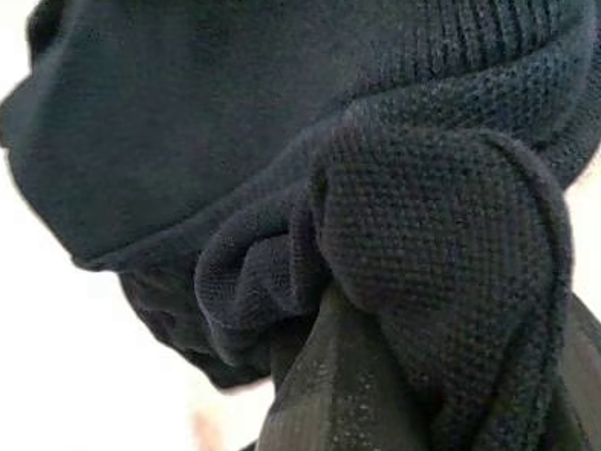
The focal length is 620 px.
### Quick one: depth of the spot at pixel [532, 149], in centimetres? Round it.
It's 7 centimetres away.

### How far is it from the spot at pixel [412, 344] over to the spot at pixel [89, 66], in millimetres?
Roughly 118 millimetres in a straight line.

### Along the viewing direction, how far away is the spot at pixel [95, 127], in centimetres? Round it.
Roughly 16 centimetres.

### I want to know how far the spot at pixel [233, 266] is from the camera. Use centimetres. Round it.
Maybe 11 centimetres.

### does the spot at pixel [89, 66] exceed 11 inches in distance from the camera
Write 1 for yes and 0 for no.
0

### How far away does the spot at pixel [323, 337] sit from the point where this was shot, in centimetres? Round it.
7 centimetres.

